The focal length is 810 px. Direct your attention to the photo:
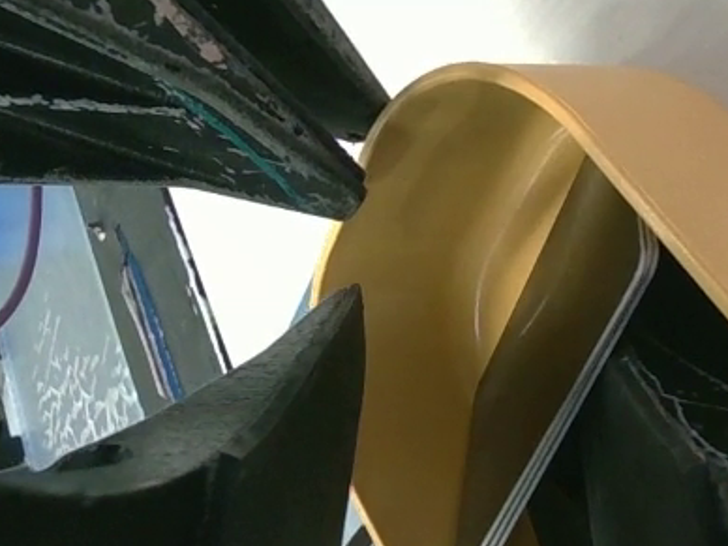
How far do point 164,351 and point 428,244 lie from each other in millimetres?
261

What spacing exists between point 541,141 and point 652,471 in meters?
0.087

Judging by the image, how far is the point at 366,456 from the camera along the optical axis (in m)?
0.166

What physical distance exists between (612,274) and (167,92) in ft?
0.225

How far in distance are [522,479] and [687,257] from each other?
2.54 inches

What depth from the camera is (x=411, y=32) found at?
0.200 meters

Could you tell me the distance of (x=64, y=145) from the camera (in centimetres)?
13.4

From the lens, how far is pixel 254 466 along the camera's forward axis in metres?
0.078

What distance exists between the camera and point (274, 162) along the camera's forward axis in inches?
4.92

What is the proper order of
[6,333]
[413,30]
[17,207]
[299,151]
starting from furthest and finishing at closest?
[6,333]
[17,207]
[413,30]
[299,151]

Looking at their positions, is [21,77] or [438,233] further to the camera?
[438,233]

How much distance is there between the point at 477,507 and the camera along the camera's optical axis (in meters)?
0.159

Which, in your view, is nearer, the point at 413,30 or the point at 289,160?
the point at 289,160

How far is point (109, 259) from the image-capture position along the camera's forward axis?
45.0cm

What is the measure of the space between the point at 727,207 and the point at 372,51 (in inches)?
5.29

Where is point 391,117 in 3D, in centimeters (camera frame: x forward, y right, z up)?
(13.6, 0.5, 2.6)

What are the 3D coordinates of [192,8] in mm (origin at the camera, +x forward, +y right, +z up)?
(104, -21, 34)

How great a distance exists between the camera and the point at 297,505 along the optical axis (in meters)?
0.095

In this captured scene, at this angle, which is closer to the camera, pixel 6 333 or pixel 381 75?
pixel 381 75

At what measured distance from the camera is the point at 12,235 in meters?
0.688

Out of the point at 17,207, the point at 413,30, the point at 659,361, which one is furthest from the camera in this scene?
the point at 17,207

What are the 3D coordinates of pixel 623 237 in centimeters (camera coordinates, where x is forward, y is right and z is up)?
(11.8, 3.9, 0.5)

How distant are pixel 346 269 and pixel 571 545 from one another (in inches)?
2.76
